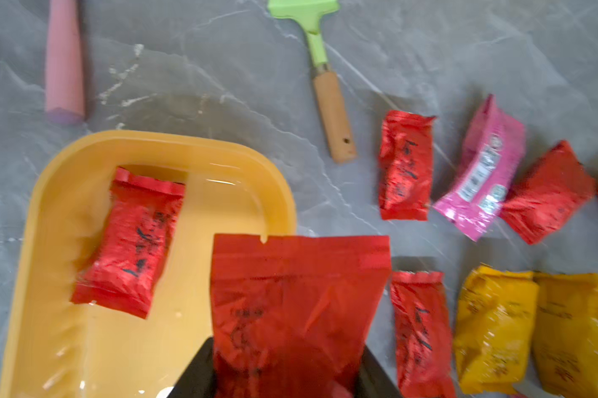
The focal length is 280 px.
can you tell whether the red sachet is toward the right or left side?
left

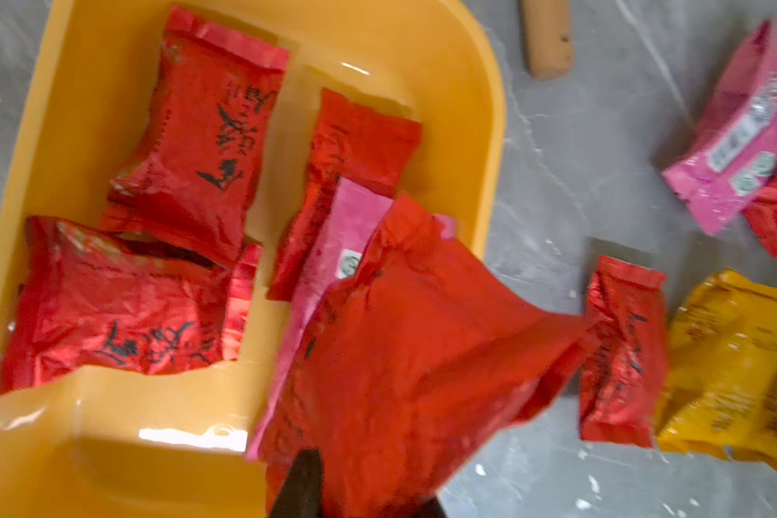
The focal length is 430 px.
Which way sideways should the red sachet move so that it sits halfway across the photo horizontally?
right

